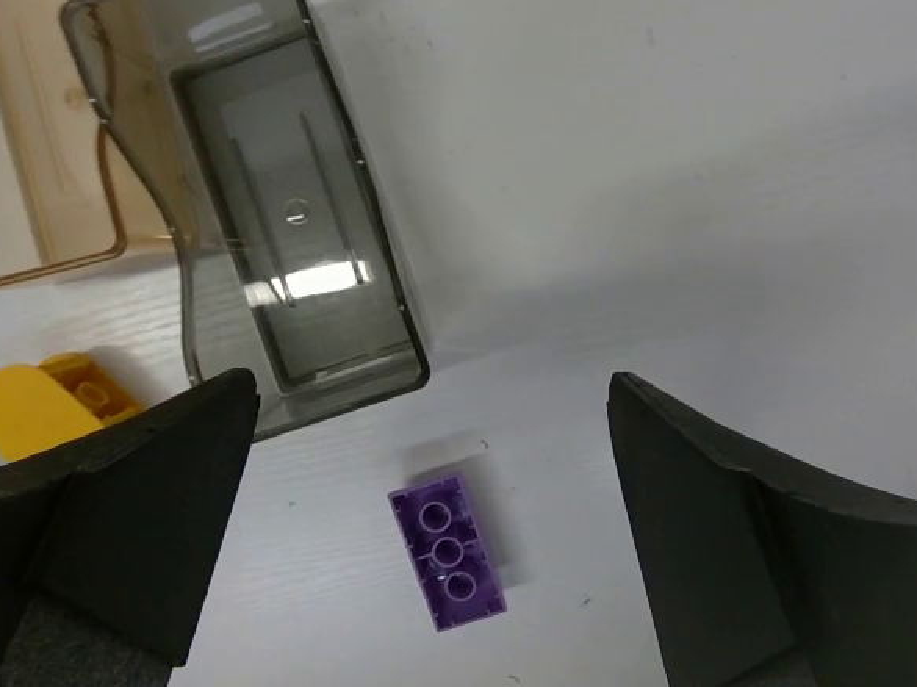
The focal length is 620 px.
What's the camera's distance to the single purple brick at x=448, y=551? 10.0 inches
